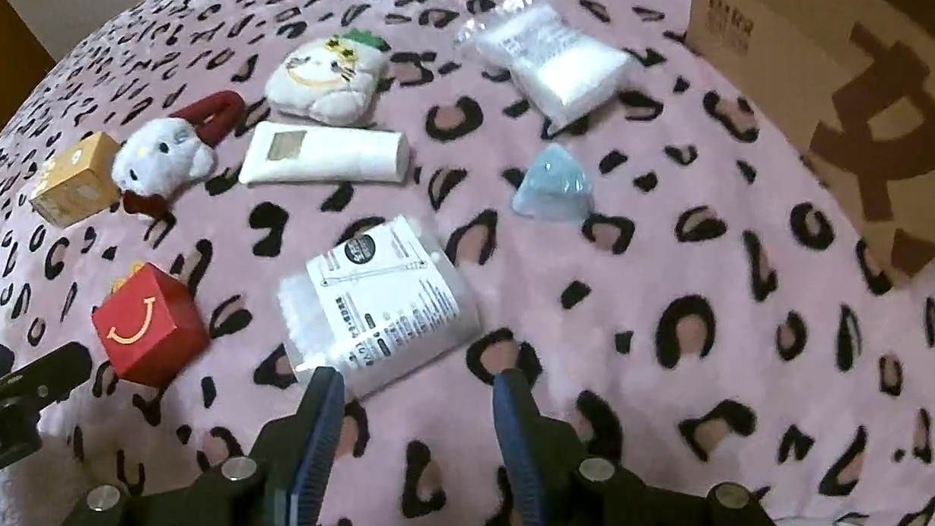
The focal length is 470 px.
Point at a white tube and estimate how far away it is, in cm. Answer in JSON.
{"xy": [283, 153], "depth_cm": 27.1}
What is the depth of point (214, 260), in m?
0.266
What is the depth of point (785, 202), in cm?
19.8
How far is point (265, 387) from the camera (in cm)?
21.8
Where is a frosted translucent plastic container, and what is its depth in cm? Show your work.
Position in the image: (380, 304)
Edge pixels: (287, 354), (453, 267)
Apparent size = √((453 - 287)² + (354 - 267)²) = 187 px
Real size ≈ 7.8 cm
Distance from the camera = focal length × real size / apparent size = 470 × 7.8 / 187 = 19.6 cm
